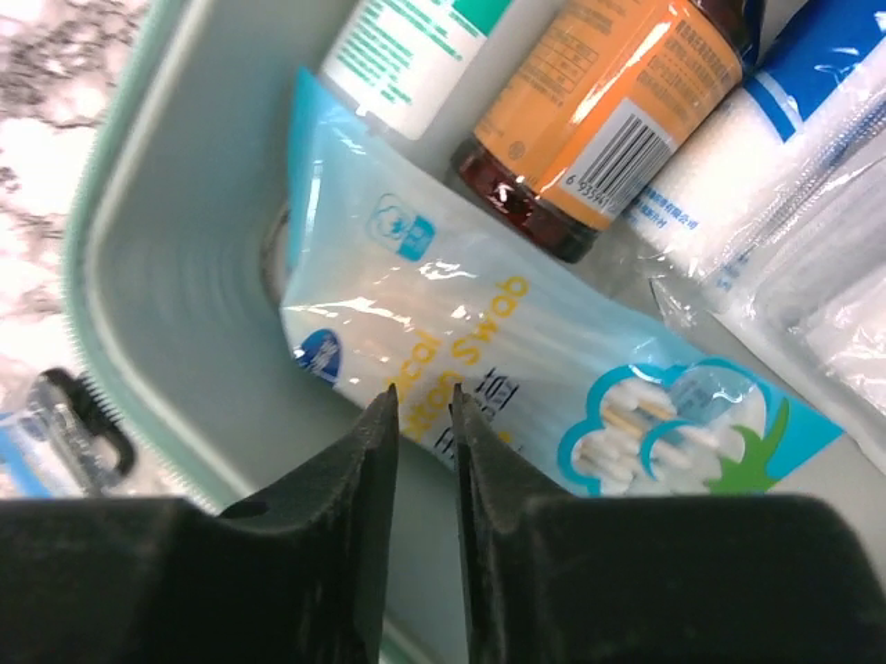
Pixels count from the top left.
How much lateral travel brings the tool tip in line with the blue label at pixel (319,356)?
Left by 3.1 cm.
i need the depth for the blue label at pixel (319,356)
15.6 cm.
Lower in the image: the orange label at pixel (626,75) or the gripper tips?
The gripper tips.
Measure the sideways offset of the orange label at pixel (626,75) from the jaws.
Right by 4.5 cm.
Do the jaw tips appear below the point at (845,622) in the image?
No.
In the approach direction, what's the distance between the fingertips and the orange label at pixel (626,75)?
3.6 cm.
